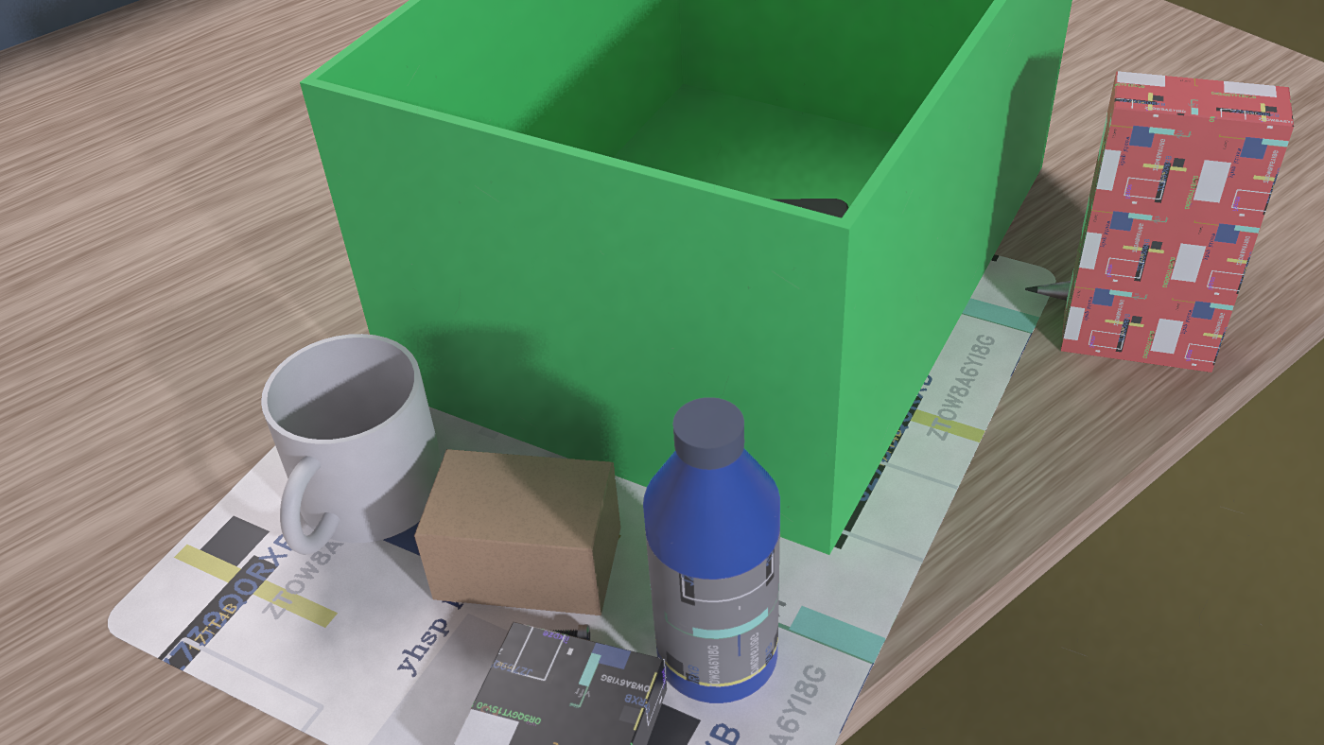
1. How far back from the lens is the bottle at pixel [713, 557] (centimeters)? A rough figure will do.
55 cm
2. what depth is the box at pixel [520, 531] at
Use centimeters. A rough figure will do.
65 cm
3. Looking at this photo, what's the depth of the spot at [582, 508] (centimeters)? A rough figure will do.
66 cm
